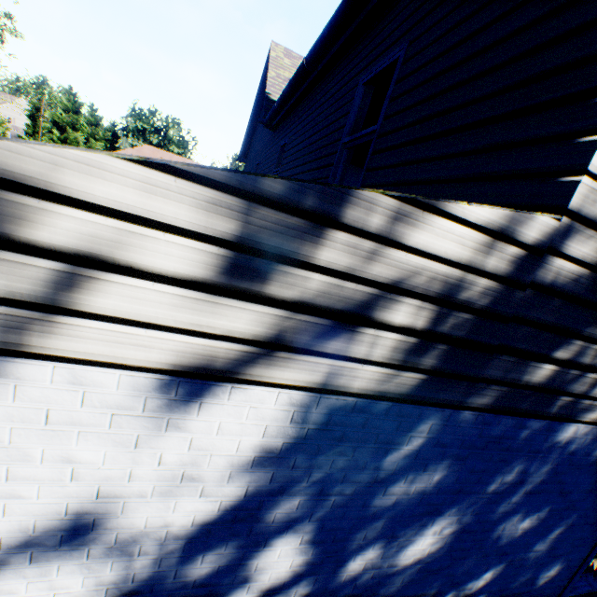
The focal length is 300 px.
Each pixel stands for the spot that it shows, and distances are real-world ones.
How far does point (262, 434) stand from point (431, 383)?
803 millimetres

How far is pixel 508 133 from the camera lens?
1622 mm

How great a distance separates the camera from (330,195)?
999 millimetres

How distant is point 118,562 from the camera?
4.09 feet

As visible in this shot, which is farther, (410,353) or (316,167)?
(316,167)

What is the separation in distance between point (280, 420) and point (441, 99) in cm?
249

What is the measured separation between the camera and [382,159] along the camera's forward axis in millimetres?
2838

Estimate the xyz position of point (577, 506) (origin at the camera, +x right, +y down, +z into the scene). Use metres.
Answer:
(2.03, 1.52, 2.17)

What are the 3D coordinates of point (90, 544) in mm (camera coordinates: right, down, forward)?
(-825, 972, 1181)

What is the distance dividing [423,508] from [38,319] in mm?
2025

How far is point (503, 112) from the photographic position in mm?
1686

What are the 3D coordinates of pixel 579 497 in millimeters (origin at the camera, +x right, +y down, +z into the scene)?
(2010, 1423, 2133)

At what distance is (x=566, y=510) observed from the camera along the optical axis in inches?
84.4

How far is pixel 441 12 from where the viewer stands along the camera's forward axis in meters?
2.45

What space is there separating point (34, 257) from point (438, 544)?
2.50 meters

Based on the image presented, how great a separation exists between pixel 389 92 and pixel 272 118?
6.72 m

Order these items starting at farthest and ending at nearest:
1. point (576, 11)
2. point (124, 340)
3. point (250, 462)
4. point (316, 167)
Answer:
1. point (316, 167)
2. point (576, 11)
3. point (250, 462)
4. point (124, 340)

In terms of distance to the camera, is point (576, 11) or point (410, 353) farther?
point (576, 11)

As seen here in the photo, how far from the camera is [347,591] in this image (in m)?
1.75

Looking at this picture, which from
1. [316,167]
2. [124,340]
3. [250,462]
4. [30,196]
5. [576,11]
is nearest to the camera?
[30,196]

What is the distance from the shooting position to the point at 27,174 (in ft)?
2.55

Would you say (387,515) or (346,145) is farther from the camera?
(346,145)

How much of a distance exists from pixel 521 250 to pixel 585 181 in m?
0.38
